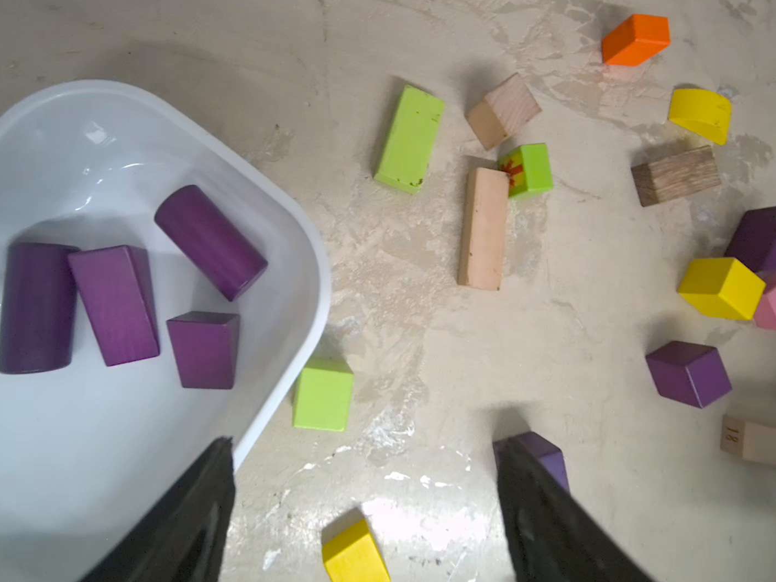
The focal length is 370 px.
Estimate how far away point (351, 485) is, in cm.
22.8
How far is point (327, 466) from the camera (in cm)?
22.6
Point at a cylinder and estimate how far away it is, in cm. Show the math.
Pixel: (209, 241)
Edges: (169, 196), (251, 284)
Span in the image = sqrt((251 - 169)^2 + (284 - 196)^2) = 120 px
Actual span ≈ 6.1 cm
Distance = focal length * actual span / span in the image = 370 * 6.1 / 120 = 18.8 cm
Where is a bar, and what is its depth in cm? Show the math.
Pixel: (114, 305)
Edges: (105, 248), (129, 362)
Span in the image = sqrt((129 - 105)^2 + (362 - 248)^2) = 116 px
Actual span ≈ 6.1 cm
Distance = focal length * actual span / span in the image = 370 * 6.1 / 116 = 19.5 cm
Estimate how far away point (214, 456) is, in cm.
8.5
